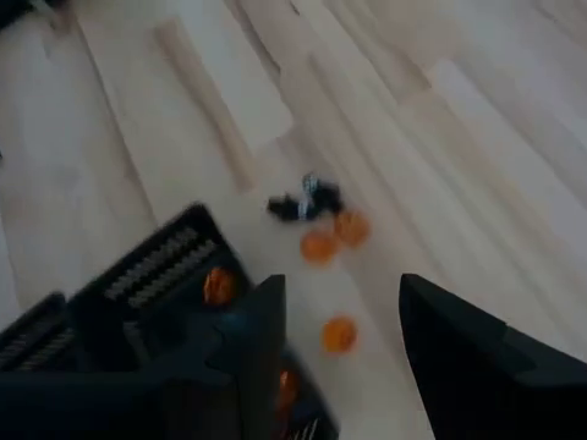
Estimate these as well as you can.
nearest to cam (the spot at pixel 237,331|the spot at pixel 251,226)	the spot at pixel 237,331
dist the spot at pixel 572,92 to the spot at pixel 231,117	245 mm
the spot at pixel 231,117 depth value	326 mm
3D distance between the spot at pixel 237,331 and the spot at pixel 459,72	277 mm
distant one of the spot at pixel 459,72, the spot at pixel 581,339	the spot at pixel 459,72
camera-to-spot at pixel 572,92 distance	255 mm
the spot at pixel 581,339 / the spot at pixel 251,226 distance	216 mm
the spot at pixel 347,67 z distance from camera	309 mm
